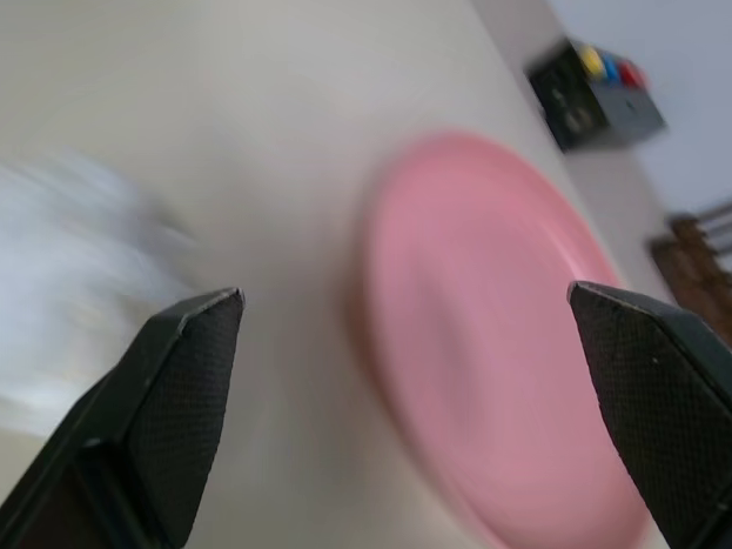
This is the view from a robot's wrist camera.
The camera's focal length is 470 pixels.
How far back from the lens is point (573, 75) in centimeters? around 41.0 centimeters
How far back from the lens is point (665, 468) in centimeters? around 7.0 centimeters
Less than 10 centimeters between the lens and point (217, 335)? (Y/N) Y
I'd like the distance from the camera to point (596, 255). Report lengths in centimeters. around 31.5 centimeters
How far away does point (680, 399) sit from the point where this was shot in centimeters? around 6.7 centimeters
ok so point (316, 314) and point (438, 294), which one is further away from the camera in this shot point (438, 294)
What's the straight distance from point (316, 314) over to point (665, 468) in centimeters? around 11.9 centimeters
